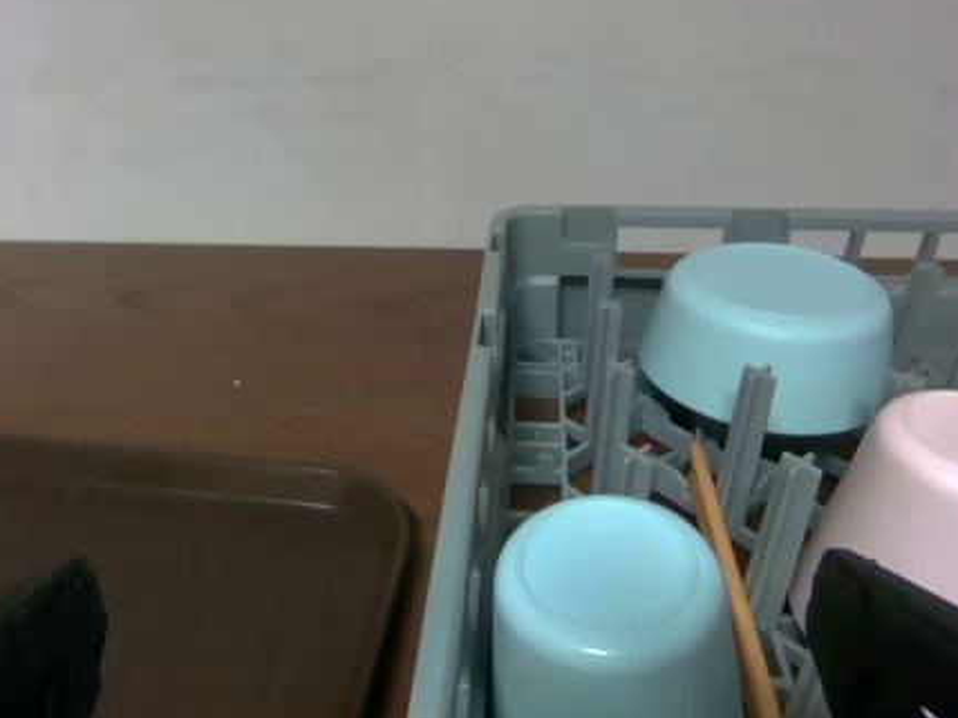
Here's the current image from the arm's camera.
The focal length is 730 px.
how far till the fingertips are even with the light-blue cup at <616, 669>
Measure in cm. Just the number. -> 4.3
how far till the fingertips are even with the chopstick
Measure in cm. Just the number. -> 9.3
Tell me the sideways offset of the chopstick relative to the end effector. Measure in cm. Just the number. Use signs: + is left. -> -10.3
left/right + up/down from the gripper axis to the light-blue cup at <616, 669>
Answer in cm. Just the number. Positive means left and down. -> (-3.8, 5.8)
